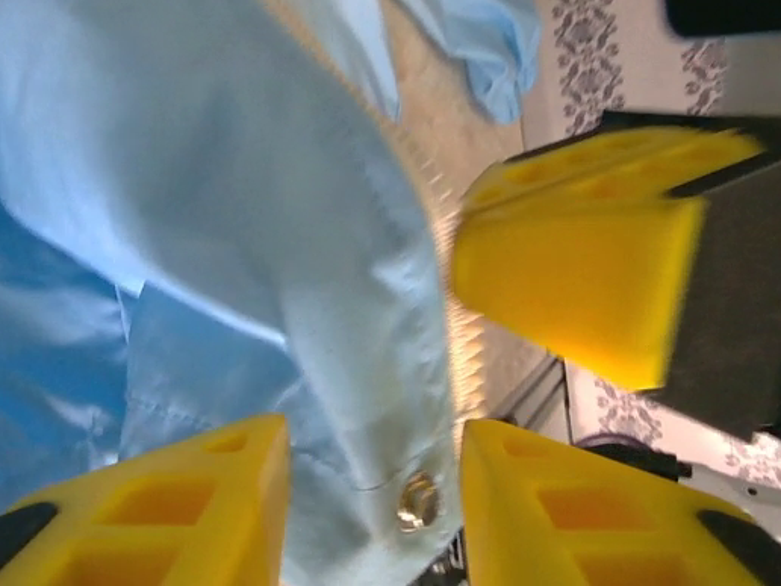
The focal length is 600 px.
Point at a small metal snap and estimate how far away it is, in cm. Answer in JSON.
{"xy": [416, 500], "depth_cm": 10.5}
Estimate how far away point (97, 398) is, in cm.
19.5
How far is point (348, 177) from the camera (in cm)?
10.9
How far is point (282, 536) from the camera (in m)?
0.09
